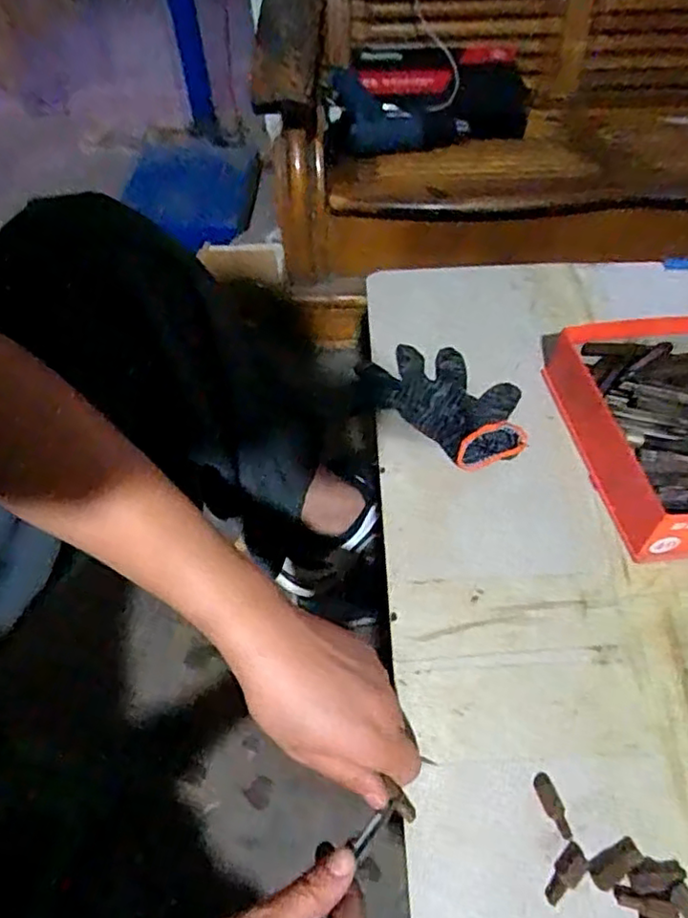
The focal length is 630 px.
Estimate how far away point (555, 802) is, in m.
0.362
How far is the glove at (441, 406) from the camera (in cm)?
55.1
